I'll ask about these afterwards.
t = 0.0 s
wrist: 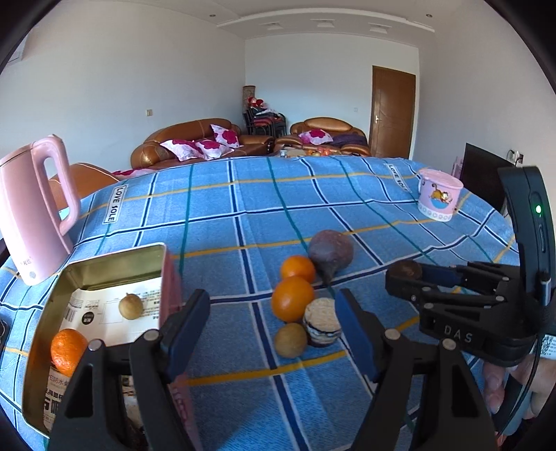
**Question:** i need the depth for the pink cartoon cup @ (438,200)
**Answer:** 311 millimeters

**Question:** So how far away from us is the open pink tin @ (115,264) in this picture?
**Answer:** 188 millimeters

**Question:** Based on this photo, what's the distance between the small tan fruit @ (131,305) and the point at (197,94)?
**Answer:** 3531 millimeters

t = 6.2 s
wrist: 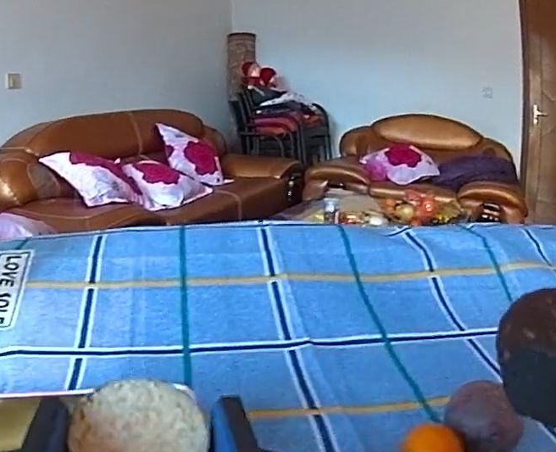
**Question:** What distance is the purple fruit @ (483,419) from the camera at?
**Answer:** 254 millimeters

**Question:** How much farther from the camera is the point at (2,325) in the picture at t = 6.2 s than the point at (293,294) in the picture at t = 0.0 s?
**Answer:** 200 millimeters

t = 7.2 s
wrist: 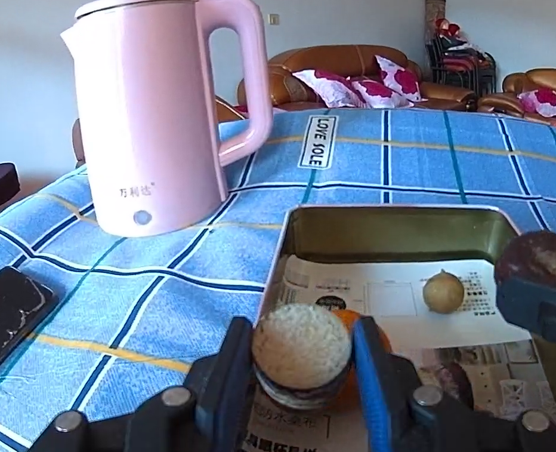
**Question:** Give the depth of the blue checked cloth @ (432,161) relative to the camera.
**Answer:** 370 millimeters

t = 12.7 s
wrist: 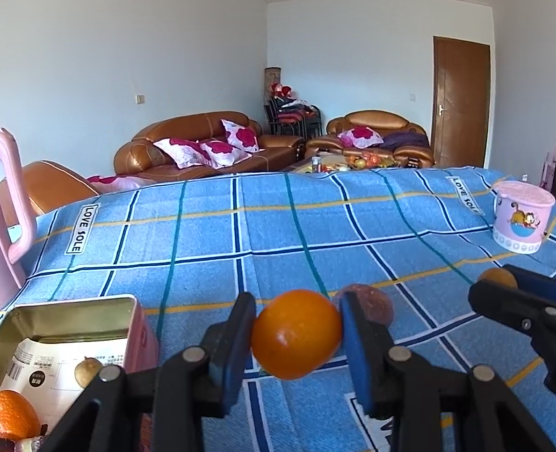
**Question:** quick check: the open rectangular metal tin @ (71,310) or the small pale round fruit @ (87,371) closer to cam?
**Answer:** the small pale round fruit

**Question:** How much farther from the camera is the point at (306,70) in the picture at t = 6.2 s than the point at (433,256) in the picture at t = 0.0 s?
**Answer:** 4242 millimeters

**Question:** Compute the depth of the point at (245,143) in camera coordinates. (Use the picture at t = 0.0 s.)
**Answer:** 3041 millimeters

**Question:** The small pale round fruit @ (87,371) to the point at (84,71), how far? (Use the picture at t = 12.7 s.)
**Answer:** 2576 millimeters

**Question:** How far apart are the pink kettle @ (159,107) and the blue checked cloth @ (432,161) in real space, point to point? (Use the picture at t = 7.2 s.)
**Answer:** 283 millimeters

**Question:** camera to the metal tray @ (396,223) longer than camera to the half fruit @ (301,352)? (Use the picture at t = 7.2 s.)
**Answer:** yes

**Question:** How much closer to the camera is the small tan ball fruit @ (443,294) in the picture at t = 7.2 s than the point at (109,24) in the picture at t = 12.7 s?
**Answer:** 1553 millimeters

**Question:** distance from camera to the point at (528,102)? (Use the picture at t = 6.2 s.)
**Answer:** 3897 millimeters

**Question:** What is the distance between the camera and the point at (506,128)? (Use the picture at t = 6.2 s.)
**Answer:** 3972 millimeters

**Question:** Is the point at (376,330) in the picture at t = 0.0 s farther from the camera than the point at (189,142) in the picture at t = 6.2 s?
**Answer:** no

